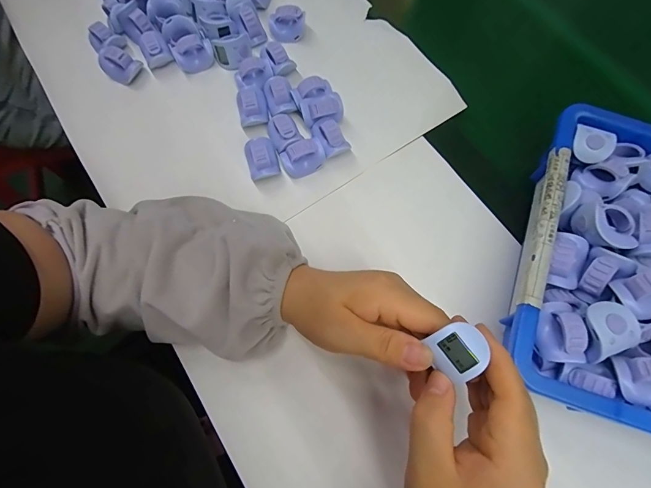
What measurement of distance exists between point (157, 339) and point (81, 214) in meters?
0.111

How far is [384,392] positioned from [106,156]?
49.0 centimetres

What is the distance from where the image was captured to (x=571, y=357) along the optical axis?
9.34 inches

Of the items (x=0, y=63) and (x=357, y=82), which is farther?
(x=0, y=63)

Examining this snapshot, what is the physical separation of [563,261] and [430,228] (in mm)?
112

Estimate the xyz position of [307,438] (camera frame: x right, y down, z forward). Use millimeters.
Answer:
(-16, 165, 297)

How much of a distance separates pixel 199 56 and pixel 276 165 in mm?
164

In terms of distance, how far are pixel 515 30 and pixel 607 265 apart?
195.6 cm

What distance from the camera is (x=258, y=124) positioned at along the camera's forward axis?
1.184ft

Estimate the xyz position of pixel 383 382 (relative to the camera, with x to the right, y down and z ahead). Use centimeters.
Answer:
(4.7, 11.4, 28.9)

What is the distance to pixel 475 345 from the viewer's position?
0.196 meters

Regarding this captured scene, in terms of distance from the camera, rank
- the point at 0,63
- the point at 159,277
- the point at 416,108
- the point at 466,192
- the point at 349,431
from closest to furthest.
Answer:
the point at 159,277
the point at 349,431
the point at 466,192
the point at 416,108
the point at 0,63

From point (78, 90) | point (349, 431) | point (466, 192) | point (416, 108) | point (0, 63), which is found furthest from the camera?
point (0, 63)

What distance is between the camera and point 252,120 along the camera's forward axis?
1.159 feet

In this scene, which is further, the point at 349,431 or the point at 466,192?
the point at 466,192

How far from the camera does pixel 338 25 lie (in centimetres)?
41.0

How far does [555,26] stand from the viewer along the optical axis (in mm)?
1711

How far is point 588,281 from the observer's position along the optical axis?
258 mm

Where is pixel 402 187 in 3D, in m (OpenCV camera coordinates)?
(0.076, -0.056, 0.346)

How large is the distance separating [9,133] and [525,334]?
2.696ft

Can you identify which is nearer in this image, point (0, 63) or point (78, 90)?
point (78, 90)

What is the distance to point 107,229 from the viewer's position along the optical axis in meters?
0.265

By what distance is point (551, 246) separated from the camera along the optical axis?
259 mm
